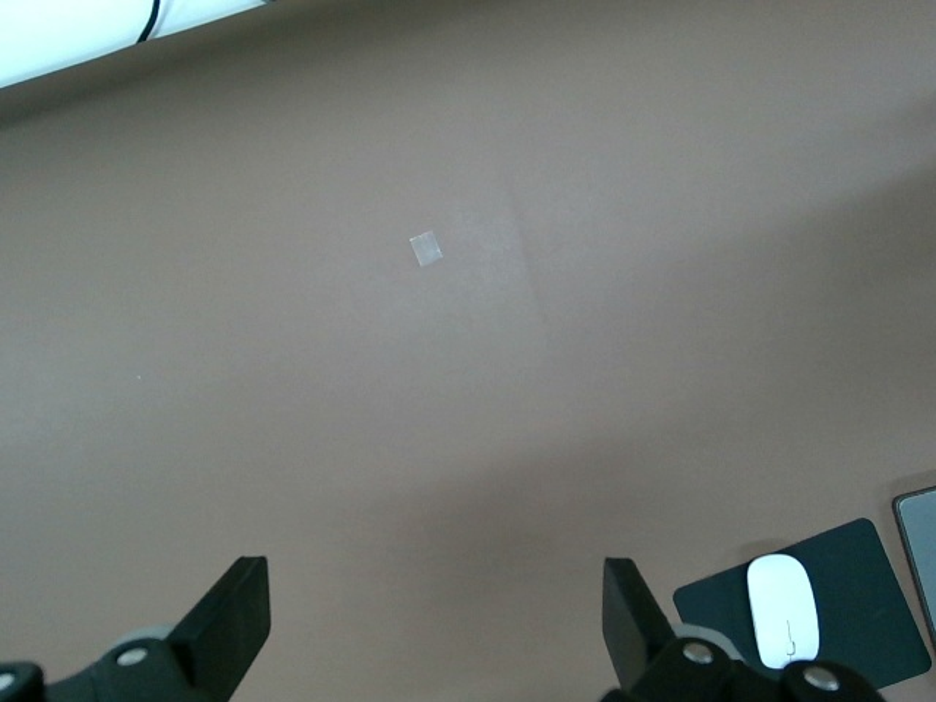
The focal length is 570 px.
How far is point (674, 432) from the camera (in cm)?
55.4
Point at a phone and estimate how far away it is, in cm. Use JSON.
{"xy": [914, 508], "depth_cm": 53.6}
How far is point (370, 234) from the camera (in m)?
0.57
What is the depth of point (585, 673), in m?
0.57
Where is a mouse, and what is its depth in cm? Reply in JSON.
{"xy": [784, 614], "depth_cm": 53.8}
